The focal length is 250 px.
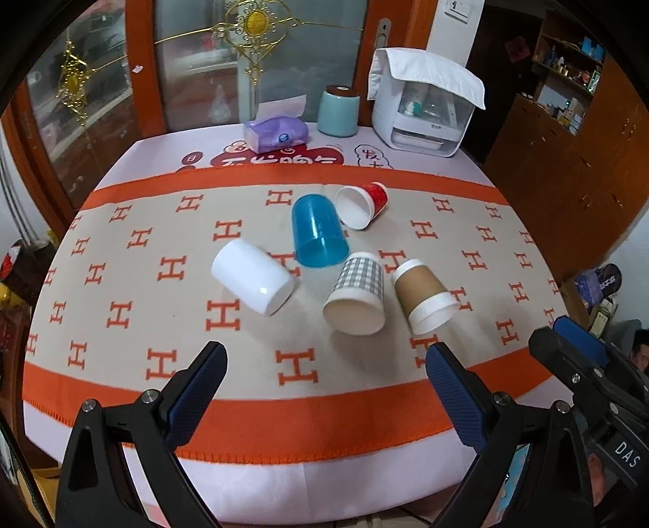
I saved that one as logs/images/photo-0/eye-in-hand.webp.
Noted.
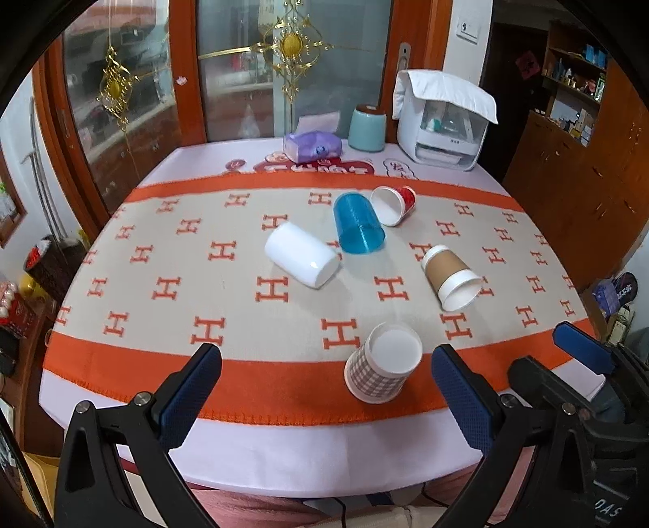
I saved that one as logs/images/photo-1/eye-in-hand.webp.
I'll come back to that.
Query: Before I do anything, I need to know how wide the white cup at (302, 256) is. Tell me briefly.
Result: The white cup at (302, 256) measures 6.2 centimetres across.
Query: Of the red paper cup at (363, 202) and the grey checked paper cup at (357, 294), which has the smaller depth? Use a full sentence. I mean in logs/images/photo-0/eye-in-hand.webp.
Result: For the red paper cup at (363, 202) versus the grey checked paper cup at (357, 294), closer to the camera is the grey checked paper cup.
